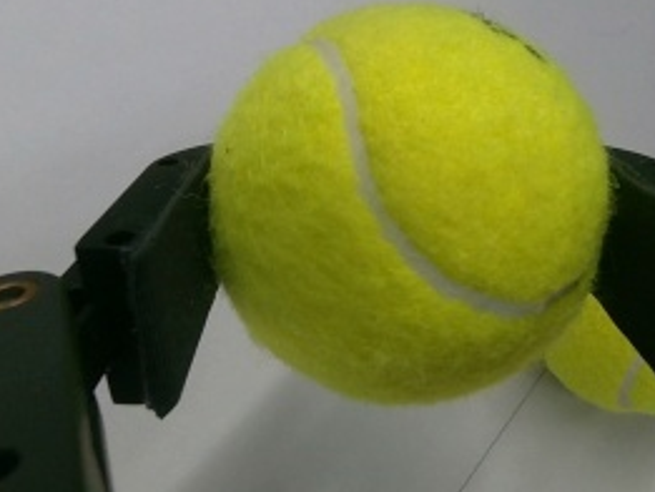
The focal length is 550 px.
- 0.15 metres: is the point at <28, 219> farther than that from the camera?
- yes
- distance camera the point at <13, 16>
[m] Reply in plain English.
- From the viewpoint of this photo, the point at <13, 16> is 0.246 metres away.
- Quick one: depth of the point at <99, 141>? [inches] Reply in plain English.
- From the viewpoint of this photo, the point at <99, 141> is 8.5 inches away.
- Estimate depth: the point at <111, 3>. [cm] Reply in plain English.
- The camera is separated from the point at <111, 3> by 26.0 centimetres.
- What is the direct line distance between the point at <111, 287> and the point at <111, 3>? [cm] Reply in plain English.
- The real-world distance between the point at <111, 287> and the point at <111, 3> is approximately 23.0 centimetres.
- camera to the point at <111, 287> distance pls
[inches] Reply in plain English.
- The point at <111, 287> appears at a camera distance of 3.0 inches.
